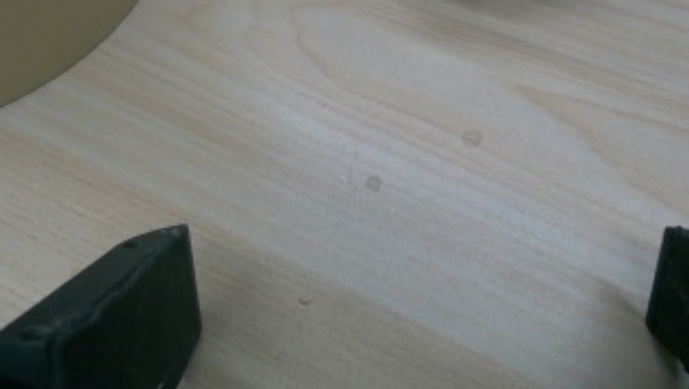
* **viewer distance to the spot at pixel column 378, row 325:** 9.6 centimetres
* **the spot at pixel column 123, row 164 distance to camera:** 12.1 centimetres
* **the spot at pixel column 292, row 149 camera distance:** 11.9 centimetres
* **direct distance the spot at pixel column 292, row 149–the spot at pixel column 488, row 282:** 5.7 centimetres
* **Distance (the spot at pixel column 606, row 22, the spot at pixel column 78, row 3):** 15.0 centimetres
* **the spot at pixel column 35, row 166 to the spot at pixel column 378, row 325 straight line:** 9.4 centimetres
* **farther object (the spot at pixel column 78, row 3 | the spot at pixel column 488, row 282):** the spot at pixel column 78, row 3
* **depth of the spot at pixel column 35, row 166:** 12.2 centimetres
